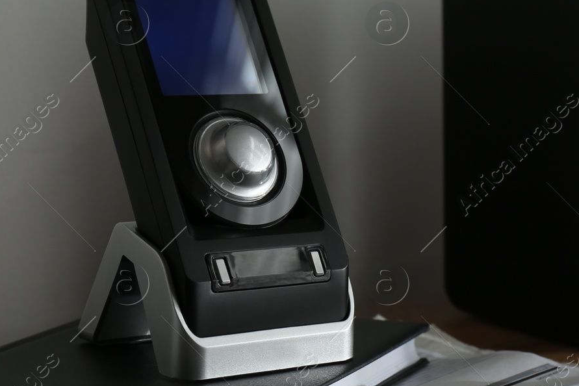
Q: Identify the one closer to the camera: the silver metal stand or the black plastic housing seen at x=548, y=188.
A: The silver metal stand is nearer the lens.
Q: which is nearer, the blue lcd display screen or the spot at pixel x=507, y=205
A: The nearer one is the blue lcd display screen.
Q: Quick one: depth of the spot at pixel x=20, y=184?
A: Looks like 677 mm.
